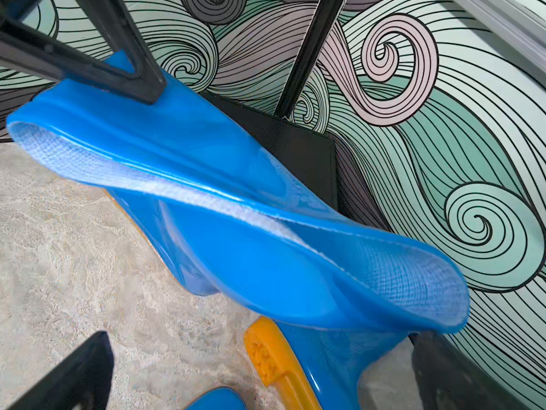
How much farther from the viewer is pixel (350, 90) than pixel (157, 163)? Say it as you would aloud. forty-seven centimetres
Let me know the depth of pixel (16, 371). Say it as you would aloud. thirty-three centimetres
I want to know how far pixel (139, 75) is from the camera. Say it as you would aloud. fourteen centimetres
depth from camera for pixel (172, 337)
Say it as you would aloud. forty-one centimetres
What's the 3D distance pixel (224, 408) to pixel (139, 75)? Say it as you would aloud. thirty-four centimetres
I want to know how far pixel (350, 90) is from pixel (16, 371). Say it as you would aloud. sixty-three centimetres
How far off is pixel (397, 206) from whoever took this picture? Say it as you would aloud. fifty-six centimetres
Please report the distance between the lens and pixel (224, 408). Say it as you would aloud. thirty-six centimetres
